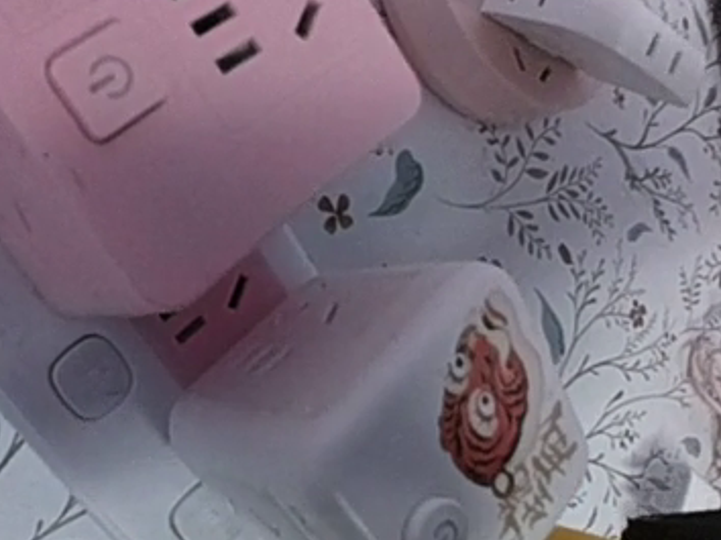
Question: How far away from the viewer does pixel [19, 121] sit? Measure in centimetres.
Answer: 7.4 cm

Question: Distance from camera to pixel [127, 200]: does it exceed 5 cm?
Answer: yes

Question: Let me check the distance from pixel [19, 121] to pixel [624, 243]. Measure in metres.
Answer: 0.280 m

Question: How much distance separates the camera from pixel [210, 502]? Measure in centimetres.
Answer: 14.6 cm

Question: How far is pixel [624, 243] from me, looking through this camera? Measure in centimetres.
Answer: 30.4 cm

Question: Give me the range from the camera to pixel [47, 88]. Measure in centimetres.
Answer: 7.6 cm

